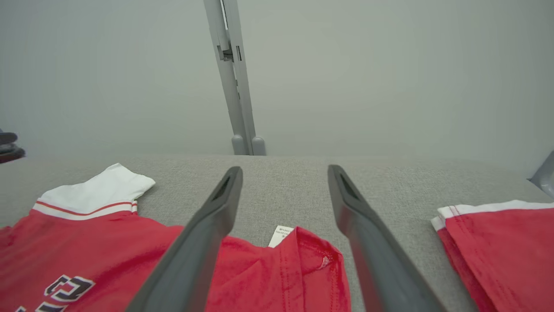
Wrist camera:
Prompt: Looking at this photo, would you say the spot at pixel column 422, row 19 is nearer to the camera than the spot at pixel column 141, row 258? Return a boolean.
Response: False

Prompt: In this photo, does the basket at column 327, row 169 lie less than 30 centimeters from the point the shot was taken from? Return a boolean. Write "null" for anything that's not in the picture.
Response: null

Prompt: How far into the scene is the grey upright post at column 234, row 86, counting from the camera? In centimetres, please. Just the number. Write "null" for anything that's not in the picture.
Response: 61.5

